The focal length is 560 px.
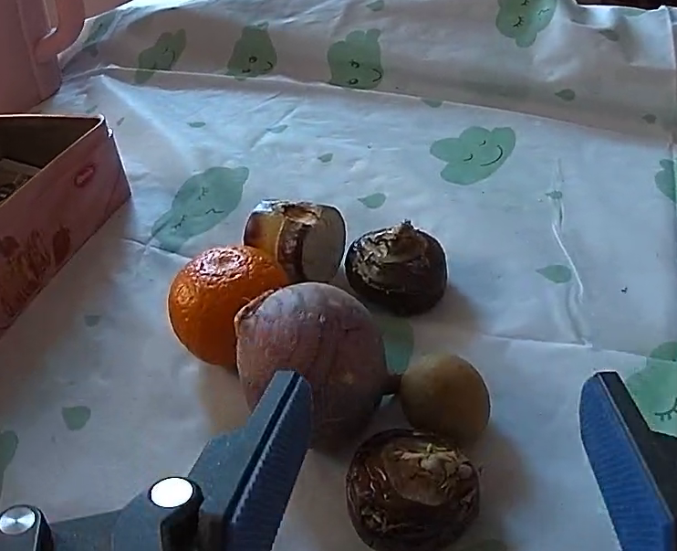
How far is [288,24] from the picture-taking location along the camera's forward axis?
0.40 meters

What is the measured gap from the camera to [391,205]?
0.27 m

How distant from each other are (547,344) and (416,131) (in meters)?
0.18

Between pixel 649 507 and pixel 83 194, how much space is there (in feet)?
0.93

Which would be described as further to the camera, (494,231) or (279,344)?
(494,231)

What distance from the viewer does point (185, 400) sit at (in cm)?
19.4

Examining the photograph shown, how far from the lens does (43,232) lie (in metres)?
0.25

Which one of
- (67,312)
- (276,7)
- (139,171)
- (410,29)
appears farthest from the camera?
(276,7)

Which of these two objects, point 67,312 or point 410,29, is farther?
point 410,29

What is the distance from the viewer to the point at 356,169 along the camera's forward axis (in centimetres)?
29.4

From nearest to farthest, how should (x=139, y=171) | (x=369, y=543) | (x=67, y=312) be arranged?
(x=369, y=543)
(x=67, y=312)
(x=139, y=171)

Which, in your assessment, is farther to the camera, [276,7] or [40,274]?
[276,7]

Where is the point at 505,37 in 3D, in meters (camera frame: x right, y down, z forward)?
(0.107, -0.159, 0.337)

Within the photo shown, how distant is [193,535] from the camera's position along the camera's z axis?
76mm

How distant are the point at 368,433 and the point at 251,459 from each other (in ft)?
0.29

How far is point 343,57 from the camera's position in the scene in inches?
14.96

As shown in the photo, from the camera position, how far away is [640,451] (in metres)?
0.08

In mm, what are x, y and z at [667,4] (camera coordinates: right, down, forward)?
(1091, -928, 1501)

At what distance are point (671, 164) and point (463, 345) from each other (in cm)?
17.6

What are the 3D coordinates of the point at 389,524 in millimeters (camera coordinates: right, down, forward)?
(11, 64, 134)

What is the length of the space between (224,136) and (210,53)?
135 millimetres

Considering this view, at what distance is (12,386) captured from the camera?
0.675 ft

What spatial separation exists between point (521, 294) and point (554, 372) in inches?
1.53
